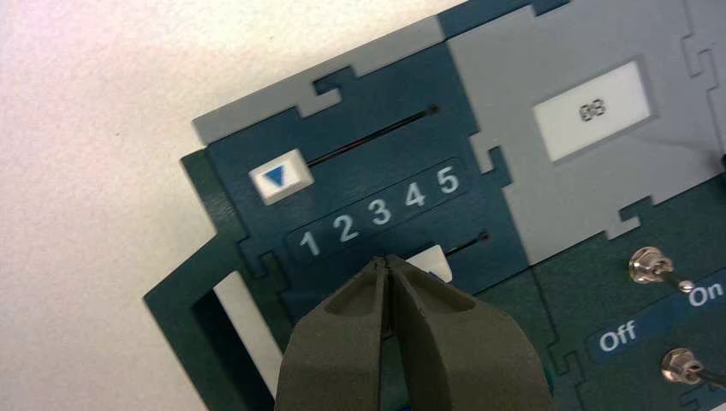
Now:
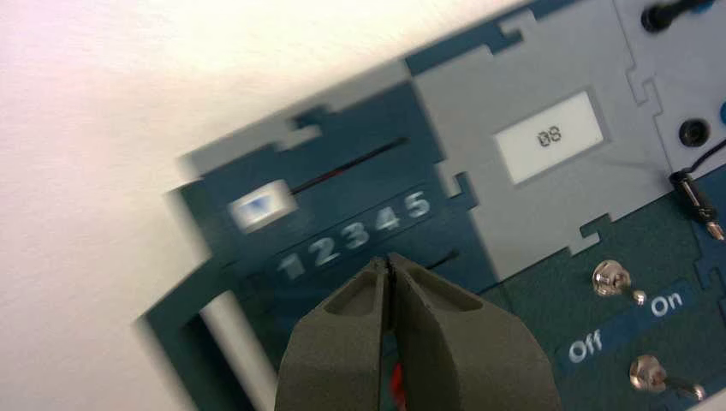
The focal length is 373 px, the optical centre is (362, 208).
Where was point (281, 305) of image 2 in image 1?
[296, 286]
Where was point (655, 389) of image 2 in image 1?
[689, 382]
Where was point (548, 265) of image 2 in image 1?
[583, 251]
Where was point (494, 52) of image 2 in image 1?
[539, 14]
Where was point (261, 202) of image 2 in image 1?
[275, 174]
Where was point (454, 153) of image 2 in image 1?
[488, 125]
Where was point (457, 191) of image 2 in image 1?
[490, 167]
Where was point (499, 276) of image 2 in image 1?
[529, 262]
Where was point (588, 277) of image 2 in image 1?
[625, 264]
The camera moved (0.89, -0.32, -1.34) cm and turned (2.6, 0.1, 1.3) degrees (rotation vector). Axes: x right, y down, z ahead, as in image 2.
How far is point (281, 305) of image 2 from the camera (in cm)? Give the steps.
Match in image 1: (296, 286)
Lens distortion: small
With the camera's turn undone = (296, 286) rotated by (-2.6, -0.1, -1.3) degrees = (297, 305)
Parallax in x = 297 − 281 = 16 px
Pixels from centre = 297 − 362 = -65 px
Depth = (focal length × move right − pixels from centre × move ahead) ÷ parallax = (373 × 0.89 − (-65) × (-1.34)) ÷ 16 = (331.97 − 87.1) ÷ 16 = 244.87 ÷ 16 = 15.3 cm
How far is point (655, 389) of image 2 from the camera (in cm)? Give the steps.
Match in image 1: (689, 382)
Lens distortion: small
With the camera's turn undone = (689, 382) rotated by (-2.6, -0.1, -1.3) degrees = (699, 395)
Parallax in x = 699 − 655 = 44 px
Pixels from centre = 699 − 362 = 337 px
Depth = (focal length × move right − pixels from centre × move ahead) ÷ parallax = (373 × 0.89 − 337 × (-1.34)) ÷ 44 = (331.97 − (-451.58)) ÷ 44 = 783.55 ÷ 44 = 17.8 cm
